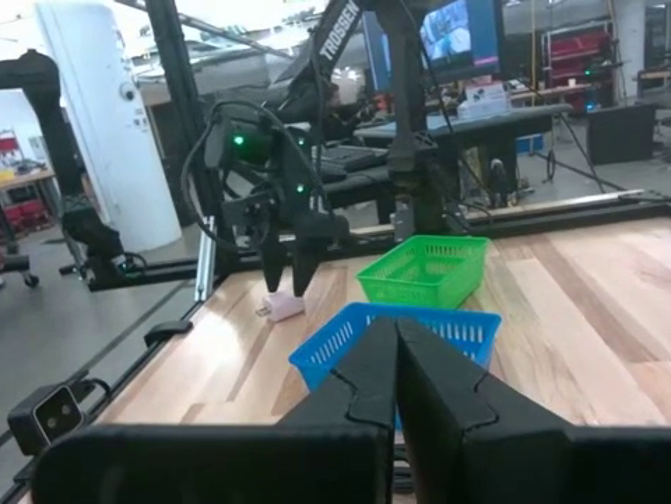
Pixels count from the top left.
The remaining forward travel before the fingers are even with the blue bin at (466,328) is 0.259 metres.
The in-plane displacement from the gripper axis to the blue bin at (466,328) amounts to 0.091 metres to the right and 0.147 metres down.
